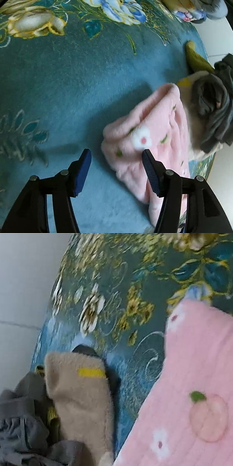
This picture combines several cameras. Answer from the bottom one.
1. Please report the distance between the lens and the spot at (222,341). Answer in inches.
7 in.
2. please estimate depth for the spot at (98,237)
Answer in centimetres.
74 cm.
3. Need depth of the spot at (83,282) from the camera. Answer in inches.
30 in.
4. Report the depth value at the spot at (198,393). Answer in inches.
7 in.
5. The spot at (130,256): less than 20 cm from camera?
No.
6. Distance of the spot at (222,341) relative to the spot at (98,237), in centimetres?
72 cm.
